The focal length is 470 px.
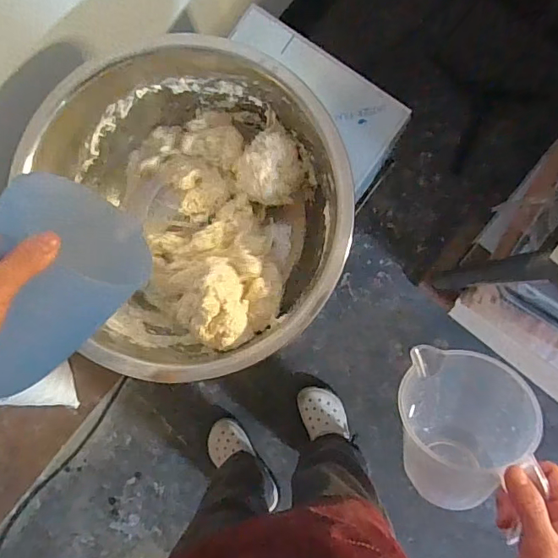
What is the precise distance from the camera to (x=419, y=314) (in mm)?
1274

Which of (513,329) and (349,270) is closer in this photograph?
(513,329)

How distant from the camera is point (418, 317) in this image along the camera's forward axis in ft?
4.19

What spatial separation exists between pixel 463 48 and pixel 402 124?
0.70 m

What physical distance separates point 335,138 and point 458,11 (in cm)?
90.1

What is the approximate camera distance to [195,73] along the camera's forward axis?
1.925 feet

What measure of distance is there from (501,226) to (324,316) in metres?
0.52

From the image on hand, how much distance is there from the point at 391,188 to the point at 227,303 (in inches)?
34.62

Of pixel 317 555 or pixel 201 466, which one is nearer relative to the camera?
pixel 317 555

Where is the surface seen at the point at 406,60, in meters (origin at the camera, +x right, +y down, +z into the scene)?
(0.344, -0.591, 1.280)

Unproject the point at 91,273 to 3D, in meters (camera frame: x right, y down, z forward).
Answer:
(-0.161, -0.005, 0.409)

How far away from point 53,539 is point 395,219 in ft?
4.30

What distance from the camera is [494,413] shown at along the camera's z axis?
1.544ft

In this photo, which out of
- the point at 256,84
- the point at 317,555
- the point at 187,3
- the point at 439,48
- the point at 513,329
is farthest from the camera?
the point at 439,48

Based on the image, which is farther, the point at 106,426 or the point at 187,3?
the point at 106,426

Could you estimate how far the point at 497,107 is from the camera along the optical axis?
124.0 centimetres

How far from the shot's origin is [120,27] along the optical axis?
696mm

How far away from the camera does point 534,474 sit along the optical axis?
0.38m

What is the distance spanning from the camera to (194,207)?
63.8 cm

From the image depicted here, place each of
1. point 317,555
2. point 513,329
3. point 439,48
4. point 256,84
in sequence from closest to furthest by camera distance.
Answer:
1. point 317,555
2. point 256,84
3. point 513,329
4. point 439,48

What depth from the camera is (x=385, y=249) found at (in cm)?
129.7

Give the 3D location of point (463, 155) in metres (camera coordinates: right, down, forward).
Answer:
(0.509, -0.339, 1.299)

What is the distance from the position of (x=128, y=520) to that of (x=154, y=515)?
0.259ft
